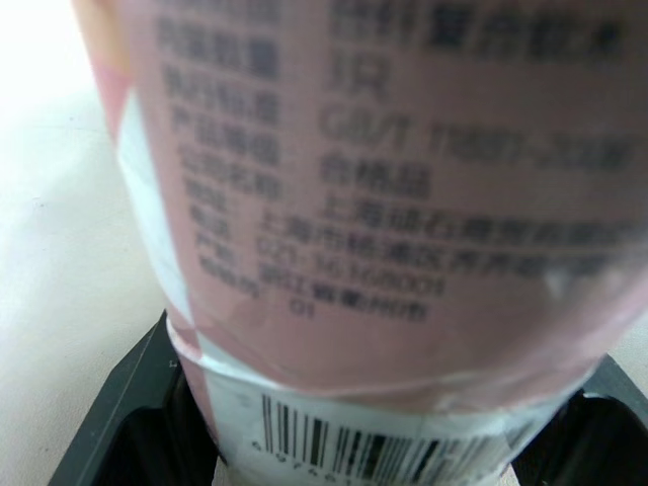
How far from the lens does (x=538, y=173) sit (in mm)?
39

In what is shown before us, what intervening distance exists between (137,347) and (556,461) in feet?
0.235

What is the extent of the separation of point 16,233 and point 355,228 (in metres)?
0.113

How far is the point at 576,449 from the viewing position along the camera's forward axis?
6.1cm

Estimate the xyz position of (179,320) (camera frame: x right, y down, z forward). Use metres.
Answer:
(-0.021, 0.011, 0.056)

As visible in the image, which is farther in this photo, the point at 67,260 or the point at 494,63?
the point at 67,260

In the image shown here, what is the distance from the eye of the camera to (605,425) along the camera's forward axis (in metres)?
0.059

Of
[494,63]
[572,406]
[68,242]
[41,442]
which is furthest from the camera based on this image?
[68,242]

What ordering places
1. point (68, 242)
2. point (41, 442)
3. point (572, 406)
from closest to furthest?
point (572, 406)
point (41, 442)
point (68, 242)

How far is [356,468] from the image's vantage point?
56 mm

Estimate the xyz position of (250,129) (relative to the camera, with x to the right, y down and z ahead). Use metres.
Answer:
(-0.008, -0.012, 0.041)

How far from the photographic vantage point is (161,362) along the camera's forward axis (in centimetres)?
6.3

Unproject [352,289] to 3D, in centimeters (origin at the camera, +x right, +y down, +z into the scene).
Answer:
(0.3, 0.5, 4.6)

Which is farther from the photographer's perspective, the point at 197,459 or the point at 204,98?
the point at 197,459

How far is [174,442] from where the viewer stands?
61 millimetres

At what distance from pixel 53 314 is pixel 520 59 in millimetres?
112

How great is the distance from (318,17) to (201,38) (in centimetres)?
1.2

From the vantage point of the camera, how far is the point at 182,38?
0.039 metres

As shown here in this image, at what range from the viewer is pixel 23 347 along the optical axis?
93 millimetres

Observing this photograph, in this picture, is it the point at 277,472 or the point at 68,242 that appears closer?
the point at 277,472

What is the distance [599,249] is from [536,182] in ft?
0.041

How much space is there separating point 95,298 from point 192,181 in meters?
0.075

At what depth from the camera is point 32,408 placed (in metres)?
0.086
